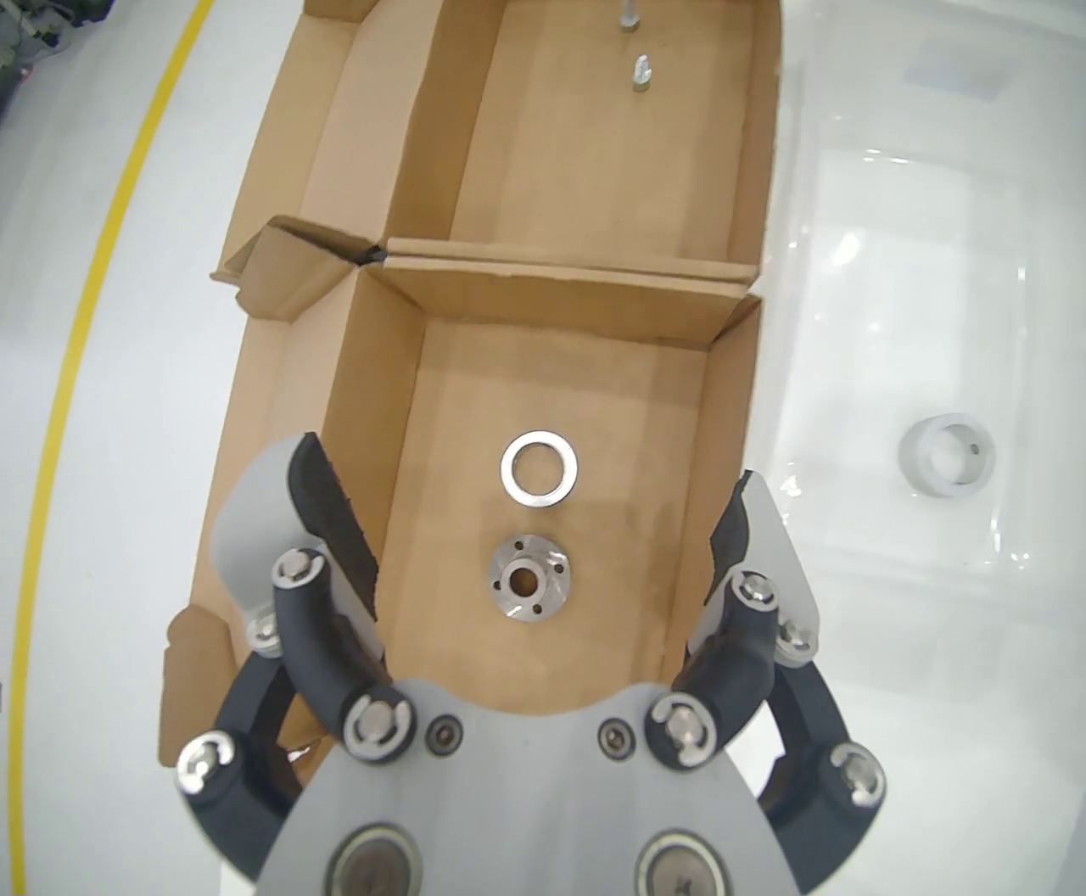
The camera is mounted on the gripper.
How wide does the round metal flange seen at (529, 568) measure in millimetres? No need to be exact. 55 mm
